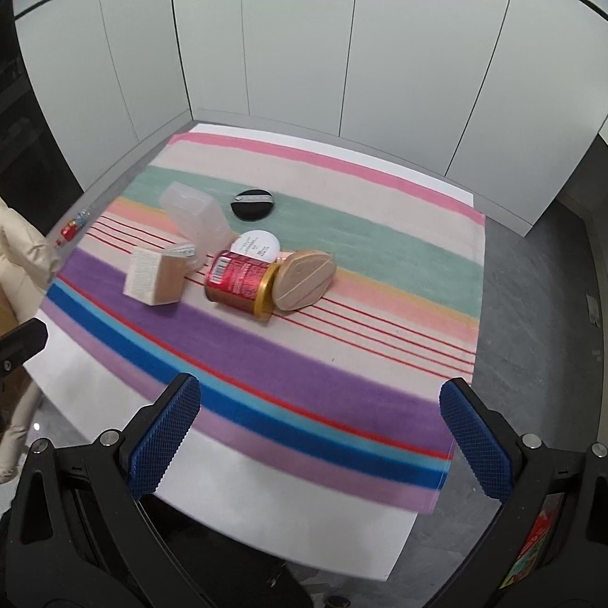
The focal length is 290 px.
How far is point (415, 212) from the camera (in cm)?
37.9
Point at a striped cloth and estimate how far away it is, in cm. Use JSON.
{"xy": [326, 393], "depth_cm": 26.0}
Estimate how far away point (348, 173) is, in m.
0.410
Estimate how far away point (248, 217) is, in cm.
35.2
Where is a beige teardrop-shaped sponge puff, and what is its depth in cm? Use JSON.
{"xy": [305, 273], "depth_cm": 26.5}
